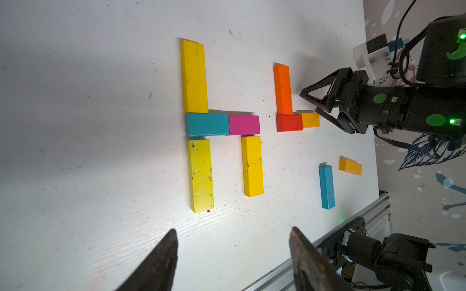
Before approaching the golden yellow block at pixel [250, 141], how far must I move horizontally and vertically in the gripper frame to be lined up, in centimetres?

right 2.8 cm, down 2.7 cm

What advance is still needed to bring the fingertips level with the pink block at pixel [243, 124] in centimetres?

roughly 17.6 cm

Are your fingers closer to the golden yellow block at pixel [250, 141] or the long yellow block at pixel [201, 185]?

the long yellow block

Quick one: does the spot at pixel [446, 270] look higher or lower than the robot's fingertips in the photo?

lower

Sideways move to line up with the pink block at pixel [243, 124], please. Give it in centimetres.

right 1.8 cm

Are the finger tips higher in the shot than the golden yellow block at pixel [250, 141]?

no

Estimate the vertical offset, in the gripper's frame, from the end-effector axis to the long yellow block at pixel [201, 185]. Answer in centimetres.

down 5.5 cm

